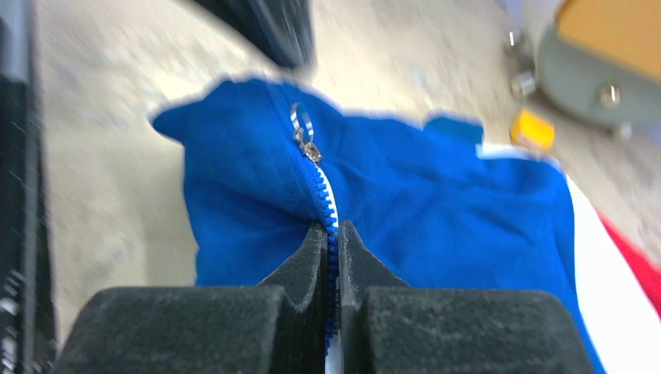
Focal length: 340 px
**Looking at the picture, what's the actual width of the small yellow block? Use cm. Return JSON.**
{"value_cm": 4.6}

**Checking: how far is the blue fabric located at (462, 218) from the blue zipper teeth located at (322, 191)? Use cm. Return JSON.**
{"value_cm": 9.7}

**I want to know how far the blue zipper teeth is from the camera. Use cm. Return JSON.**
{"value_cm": 13.2}

